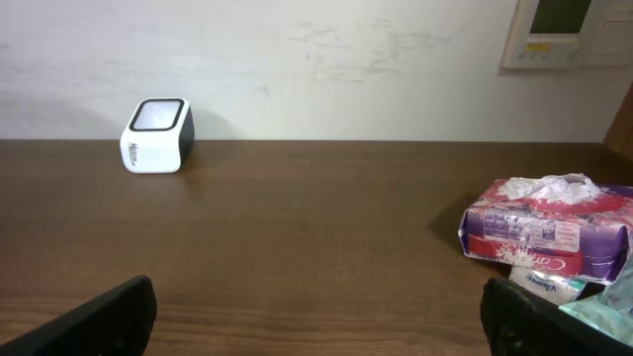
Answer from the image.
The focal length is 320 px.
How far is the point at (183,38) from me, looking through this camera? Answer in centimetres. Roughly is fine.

approximately 55 centimetres

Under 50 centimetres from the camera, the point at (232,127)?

no

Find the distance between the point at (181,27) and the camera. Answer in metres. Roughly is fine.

approximately 0.54 metres

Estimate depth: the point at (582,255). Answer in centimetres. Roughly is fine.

approximately 26 centimetres

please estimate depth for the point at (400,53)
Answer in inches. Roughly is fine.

approximately 22 inches

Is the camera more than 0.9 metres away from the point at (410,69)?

no

